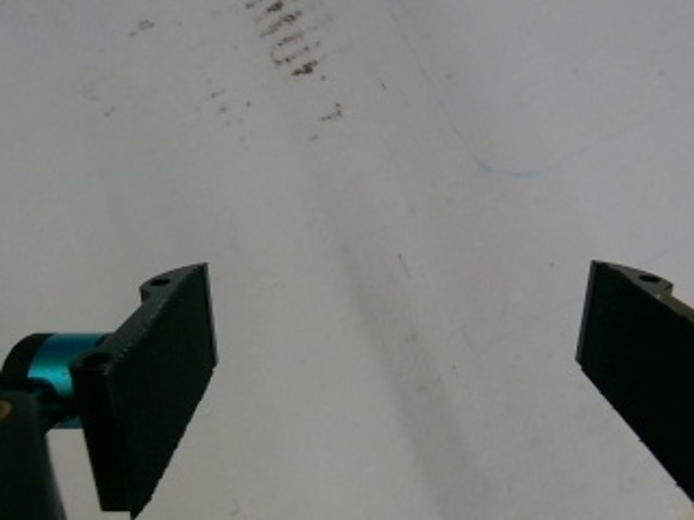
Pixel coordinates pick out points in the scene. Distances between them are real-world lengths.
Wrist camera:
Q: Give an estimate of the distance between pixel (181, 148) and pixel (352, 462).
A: 0.202 meters
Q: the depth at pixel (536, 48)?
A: 0.282 meters
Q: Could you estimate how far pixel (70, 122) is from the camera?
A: 0.280 meters
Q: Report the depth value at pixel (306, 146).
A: 0.275 meters
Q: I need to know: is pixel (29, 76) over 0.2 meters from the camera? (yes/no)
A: Yes
